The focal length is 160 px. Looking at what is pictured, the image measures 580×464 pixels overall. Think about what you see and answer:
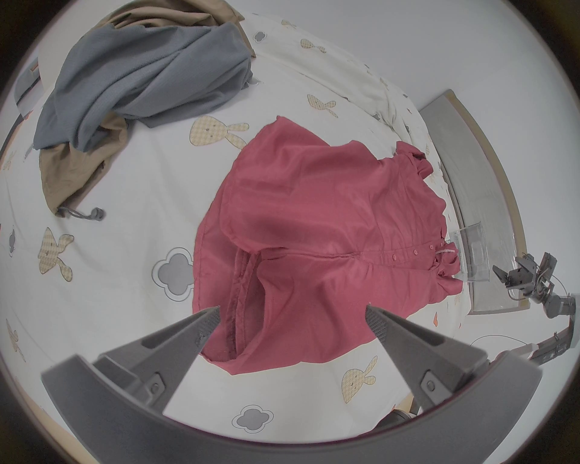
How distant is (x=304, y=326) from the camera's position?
0.472 ft

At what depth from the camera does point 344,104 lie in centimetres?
35.0

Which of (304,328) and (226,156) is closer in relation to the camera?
(304,328)

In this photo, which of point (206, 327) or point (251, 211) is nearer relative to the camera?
point (206, 327)

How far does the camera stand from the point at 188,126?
0.16 meters

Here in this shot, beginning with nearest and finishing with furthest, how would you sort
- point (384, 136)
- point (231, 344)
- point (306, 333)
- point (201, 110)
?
point (231, 344)
point (306, 333)
point (201, 110)
point (384, 136)

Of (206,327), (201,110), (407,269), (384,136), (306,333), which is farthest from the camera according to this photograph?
(384,136)

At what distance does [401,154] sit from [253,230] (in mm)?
412

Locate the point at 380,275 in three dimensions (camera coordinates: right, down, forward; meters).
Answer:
(0.133, 0.063, 0.206)

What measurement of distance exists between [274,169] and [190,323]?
0.551ft

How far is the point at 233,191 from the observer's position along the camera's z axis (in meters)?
0.16

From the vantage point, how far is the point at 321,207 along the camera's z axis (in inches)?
7.73

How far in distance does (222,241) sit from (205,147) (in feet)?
0.39

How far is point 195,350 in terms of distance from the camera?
2.48 inches

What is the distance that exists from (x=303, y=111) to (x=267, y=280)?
1.022ft

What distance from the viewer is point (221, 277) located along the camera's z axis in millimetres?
134

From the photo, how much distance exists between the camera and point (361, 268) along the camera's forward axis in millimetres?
199

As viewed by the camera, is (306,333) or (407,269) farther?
(407,269)

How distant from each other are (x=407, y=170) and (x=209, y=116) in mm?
451

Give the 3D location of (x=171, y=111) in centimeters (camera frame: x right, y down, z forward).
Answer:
(-15.2, -15.5, 13.8)

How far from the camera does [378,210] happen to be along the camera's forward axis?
0.828 ft

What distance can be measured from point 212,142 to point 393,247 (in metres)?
0.33

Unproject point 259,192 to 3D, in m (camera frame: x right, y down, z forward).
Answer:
(-0.033, -0.043, 0.167)
